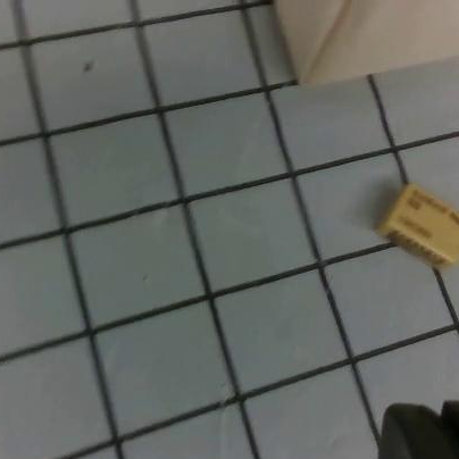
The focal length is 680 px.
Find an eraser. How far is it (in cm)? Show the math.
Location: (426, 223)
Opposite edges: (411, 252), (443, 202)
Apparent size = sqrt((443 - 411)^2 + (252 - 202)^2) = 59 px
True size: about 2.7 cm
Depth = focal length * true size / apparent size = 680 * 2.7 / 59 = 31.1 cm
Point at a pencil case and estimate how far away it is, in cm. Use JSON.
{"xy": [398, 34], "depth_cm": 29.3}
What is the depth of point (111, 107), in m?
0.311
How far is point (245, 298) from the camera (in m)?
0.297
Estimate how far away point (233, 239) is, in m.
0.304
